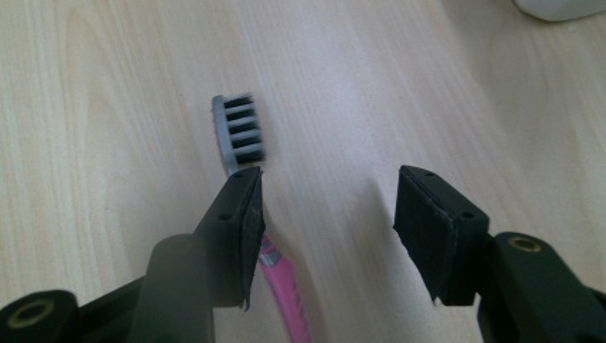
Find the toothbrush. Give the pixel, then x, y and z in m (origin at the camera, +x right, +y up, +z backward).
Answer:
(239,132), at (-0.025, 0.015, -0.124)

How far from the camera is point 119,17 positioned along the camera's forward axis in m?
0.14

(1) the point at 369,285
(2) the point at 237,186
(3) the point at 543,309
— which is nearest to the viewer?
(3) the point at 543,309

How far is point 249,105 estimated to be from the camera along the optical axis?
123 millimetres

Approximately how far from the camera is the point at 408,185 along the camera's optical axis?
0.291ft

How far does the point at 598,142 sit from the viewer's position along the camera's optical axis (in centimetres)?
12.9

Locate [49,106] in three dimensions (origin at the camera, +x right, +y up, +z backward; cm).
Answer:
(-11.1, 2.8, -13.5)

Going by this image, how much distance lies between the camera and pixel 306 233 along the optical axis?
12.6 cm

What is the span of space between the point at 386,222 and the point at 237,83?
0.283 feet

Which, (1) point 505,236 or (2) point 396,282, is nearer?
(1) point 505,236

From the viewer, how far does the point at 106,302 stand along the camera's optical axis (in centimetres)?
6.0

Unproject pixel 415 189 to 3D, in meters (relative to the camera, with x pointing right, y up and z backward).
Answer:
(0.031, -0.005, -0.085)

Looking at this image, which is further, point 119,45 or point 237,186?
point 119,45

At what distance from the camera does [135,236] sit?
0.414 ft

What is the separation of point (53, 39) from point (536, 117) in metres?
0.22

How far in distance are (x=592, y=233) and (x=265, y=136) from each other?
139 mm

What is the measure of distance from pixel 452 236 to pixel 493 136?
0.08 metres

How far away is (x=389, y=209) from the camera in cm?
12.7
